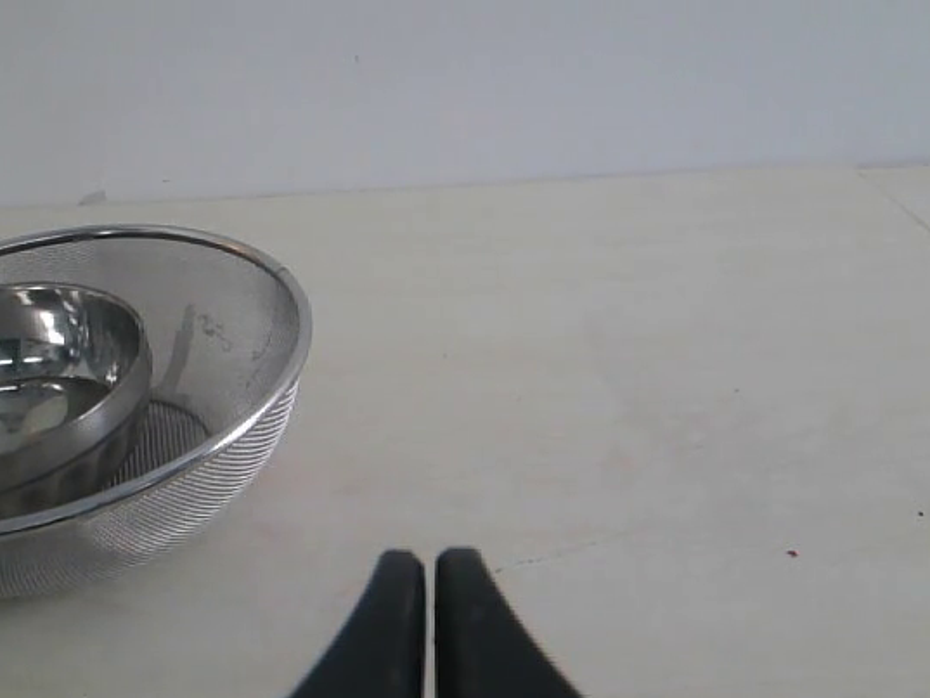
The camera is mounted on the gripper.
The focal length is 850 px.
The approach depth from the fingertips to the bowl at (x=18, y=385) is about 27.3 centimeters.
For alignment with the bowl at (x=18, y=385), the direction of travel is left.
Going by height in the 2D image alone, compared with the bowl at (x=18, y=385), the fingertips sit lower.
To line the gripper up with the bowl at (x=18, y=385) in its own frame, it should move 19.0 centimeters to the left and 6.9 centimeters down.
